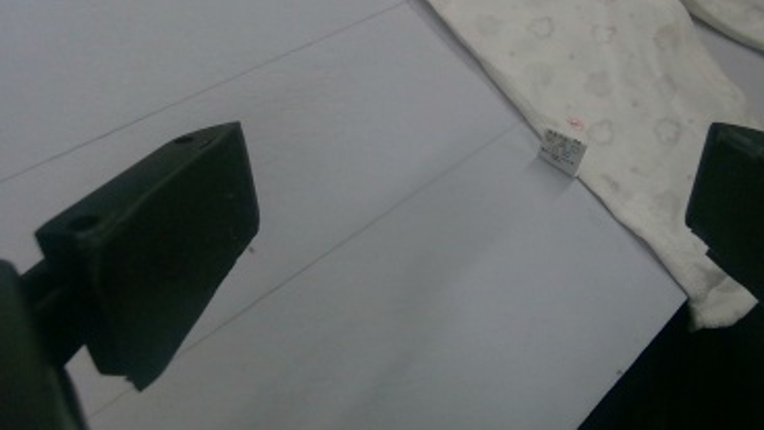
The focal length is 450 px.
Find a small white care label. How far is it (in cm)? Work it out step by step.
Pixel: (563, 150)
Endpoints: (543, 144), (579, 160)
Apparent size = √((579 − 543)² + (160 − 144)²) = 39 px
Real size ≈ 1.7 cm
Depth = focal length × real size ÷ apparent size = 450 × 1.7 ÷ 39 = 19.6 cm
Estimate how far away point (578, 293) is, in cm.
18.4
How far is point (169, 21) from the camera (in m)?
0.209
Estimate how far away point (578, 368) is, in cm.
17.0
